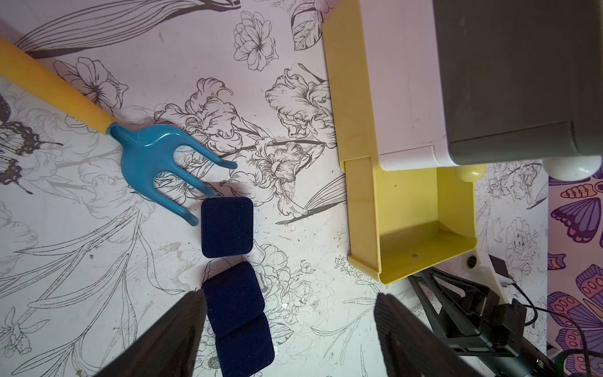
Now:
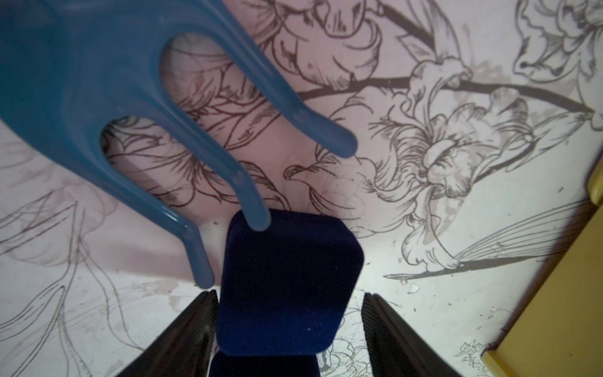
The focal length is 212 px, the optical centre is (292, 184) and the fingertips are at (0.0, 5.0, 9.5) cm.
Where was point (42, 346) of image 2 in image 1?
[112, 296]
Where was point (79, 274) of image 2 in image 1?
[136, 245]
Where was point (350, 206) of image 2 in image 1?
[249, 192]
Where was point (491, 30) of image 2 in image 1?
[276, 127]
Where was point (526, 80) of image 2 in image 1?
[295, 138]
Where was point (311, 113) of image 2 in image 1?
[224, 160]
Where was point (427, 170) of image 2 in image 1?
[274, 173]
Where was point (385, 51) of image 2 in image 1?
[244, 139]
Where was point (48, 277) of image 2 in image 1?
[122, 249]
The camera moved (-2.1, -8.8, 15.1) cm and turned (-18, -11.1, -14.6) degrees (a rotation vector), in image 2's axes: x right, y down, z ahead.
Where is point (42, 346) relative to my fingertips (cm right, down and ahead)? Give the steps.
In image 1: (112, 296)
Lens distortion: small
Without the rotation = (112, 296) rotated by (18, 11.1, 14.6) degrees = (173, 179)
Parallax in y = 179 - 346 = -167 px
Pixels from centre = 179 - 184 = -5 px
Depth = (focal length · move down - pixels from centre · move ahead) / parallax = (212 · (-8.8) - (-5) · 15.1) / (-167) = (-1865.6 - (-75.5)) / (-167) = -1790.1 / (-167) = 10.7 cm
Right of the camera ≈ -12.7 cm
Down from the camera ≈ 7.7 cm
Offset = (right, down, depth) - fingertips = (-12.7, 7.7, 10.7) - (0.0, 5.0, 9.5) = (-12.7, 2.7, 1.2) cm
Would the fingertips close on that exact spot? no
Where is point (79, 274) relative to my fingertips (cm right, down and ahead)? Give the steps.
In image 1: (136, 245)
Lens distortion: small
Without the rotation = (136, 245) rotated by (18, 11.1, 14.6) degrees = (192, 143)
Parallax in y = 143 - 274 = -131 px
Pixels from centre = 143 - 184 = -41 px
Depth = (focal length · move down - pixels from centre · move ahead) / parallax = (212 · (-8.8) - (-41) · 15.1) / (-131) = (-1865.6 - (-619.1)) / (-131) = -1246.5 / (-131) = 9.5 cm
Right of the camera ≈ -9.6 cm
Down from the camera ≈ 3.8 cm
Offset = (right, down, depth) - fingertips = (-9.6, 3.8, 9.5) - (0.0, 5.0, 9.5) = (-9.6, -1.2, 0.0) cm
Would the fingertips close on that exact spot? no
